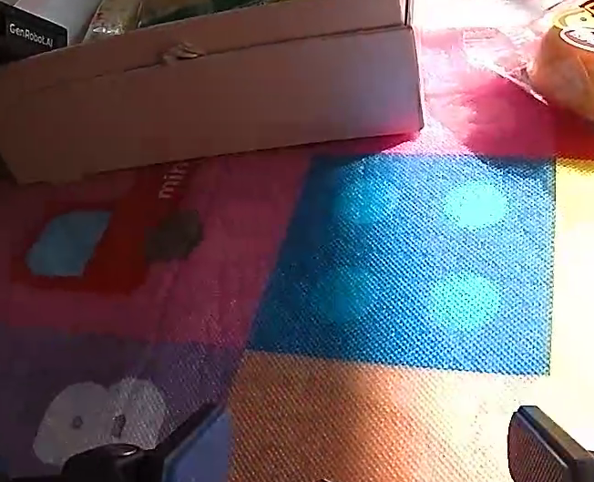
Can you tell how far the play mat located at <404, 260> is from the camera? Answer in cm.
Answer:
23.6 cm.
I'd like to know the distance between the spot at pixel <3, 198> and the spot at pixel <486, 308>. Answer in cm.
Answer:
23.7 cm.
need distance the play mat located at <404, 260> to the cardboard box located at <212, 88>
Answer in cm.
Answer:
10.5 cm.
Given the spot at pixel <3, 198> and the cardboard box located at <212, 88>, return the one farther from the camera.
Answer:
The spot at pixel <3, 198>.
How far does the camera sit from the spot at pixel <320, 398>? Answer in cm.
Answer:
20.7 cm.
